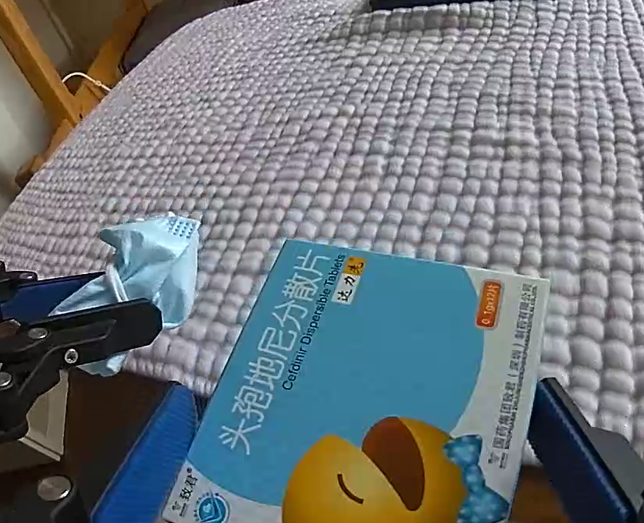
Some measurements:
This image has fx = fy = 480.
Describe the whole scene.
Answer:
A box of cefdinir dispersible tablets with a cartoon bird on it is held between gripper jaws in the foreground. To the left, another black and blue gripper holds a crumpled face mask. Behind them is a bed with a puffy, quilted grey cover, with part of a wooden frame at the top left.
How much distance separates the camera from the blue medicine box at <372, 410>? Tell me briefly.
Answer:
106 mm or so.
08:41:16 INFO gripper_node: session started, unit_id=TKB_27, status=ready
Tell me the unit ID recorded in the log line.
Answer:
The unit ID is TKB_27.
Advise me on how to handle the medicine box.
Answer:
Hold it gently by its sides so that the thin cardboard isn't crushed.
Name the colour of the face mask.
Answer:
Light blue
